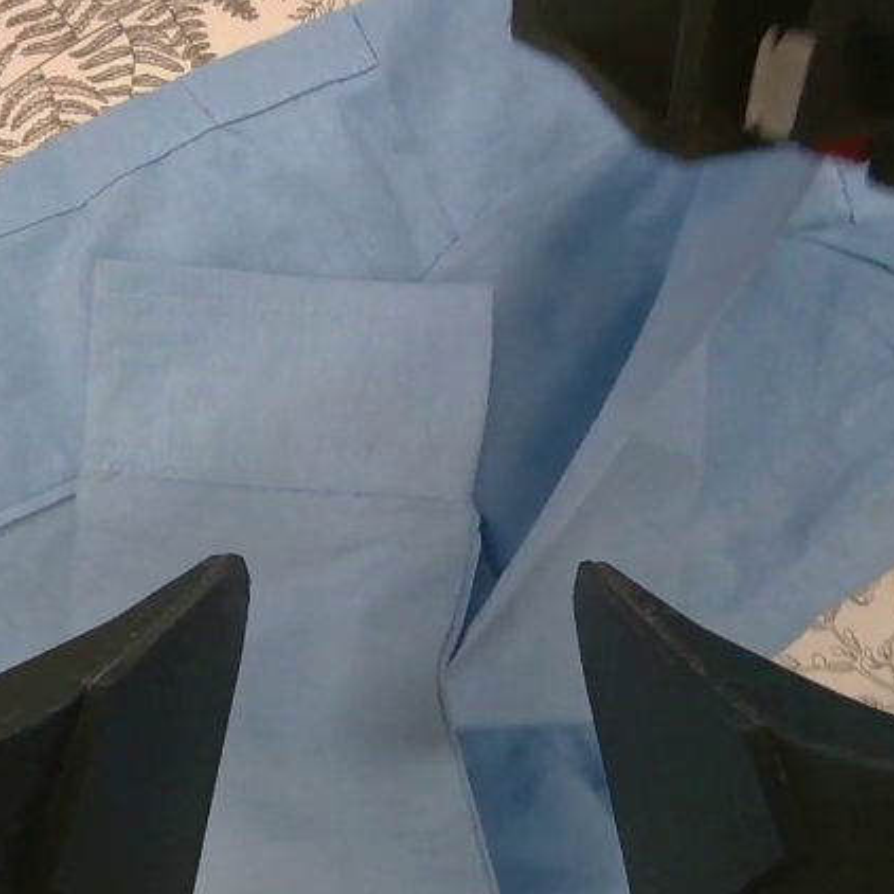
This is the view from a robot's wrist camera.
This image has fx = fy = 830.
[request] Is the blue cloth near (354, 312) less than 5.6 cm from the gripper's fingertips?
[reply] No.
